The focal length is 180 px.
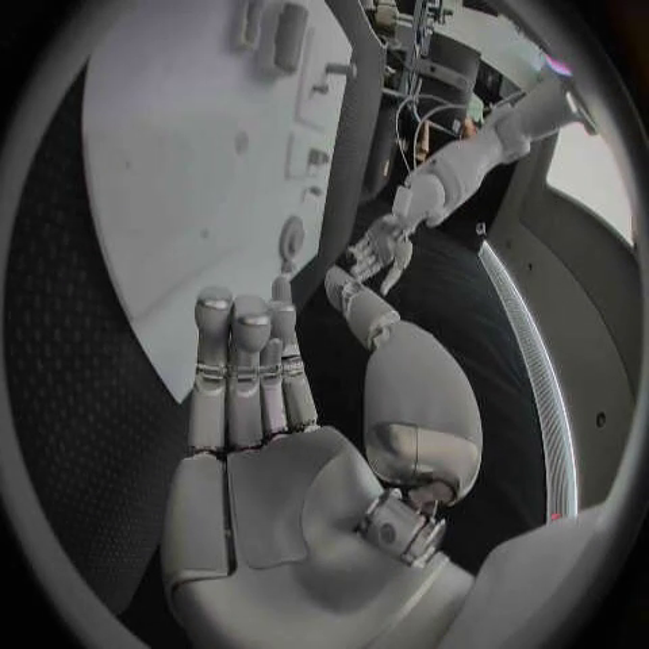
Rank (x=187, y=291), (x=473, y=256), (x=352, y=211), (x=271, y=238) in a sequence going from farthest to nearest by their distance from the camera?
(x=473, y=256)
(x=352, y=211)
(x=271, y=238)
(x=187, y=291)

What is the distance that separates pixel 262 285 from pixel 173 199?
0.558 feet

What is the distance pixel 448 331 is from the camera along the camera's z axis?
1014 mm

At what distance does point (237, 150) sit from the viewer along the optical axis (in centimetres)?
12.6

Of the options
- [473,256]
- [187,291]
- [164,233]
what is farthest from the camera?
[473,256]

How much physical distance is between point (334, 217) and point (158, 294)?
462 mm

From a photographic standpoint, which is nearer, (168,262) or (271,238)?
(168,262)

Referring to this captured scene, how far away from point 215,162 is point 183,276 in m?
0.08

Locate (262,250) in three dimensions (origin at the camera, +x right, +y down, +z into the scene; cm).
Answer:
(-7.6, -7.8, 22.8)

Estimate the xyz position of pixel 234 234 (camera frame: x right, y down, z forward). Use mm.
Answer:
(-89, -74, 168)

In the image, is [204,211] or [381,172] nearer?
[204,211]

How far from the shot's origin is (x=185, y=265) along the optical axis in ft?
0.41

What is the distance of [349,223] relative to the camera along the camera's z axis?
0.67 meters

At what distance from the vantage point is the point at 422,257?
1532 mm

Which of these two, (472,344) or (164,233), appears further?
(472,344)

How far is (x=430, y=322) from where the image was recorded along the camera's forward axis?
103.5 cm

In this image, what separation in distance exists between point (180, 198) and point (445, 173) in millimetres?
479

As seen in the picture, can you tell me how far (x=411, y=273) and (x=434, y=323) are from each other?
0.43 metres

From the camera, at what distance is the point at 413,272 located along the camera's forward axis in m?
1.33

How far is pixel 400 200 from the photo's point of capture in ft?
1.10

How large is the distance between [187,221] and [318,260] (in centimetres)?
39.0

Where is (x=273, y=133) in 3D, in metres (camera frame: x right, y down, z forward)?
(-0.051, -0.169, 0.155)

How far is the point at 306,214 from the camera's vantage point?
1.010ft
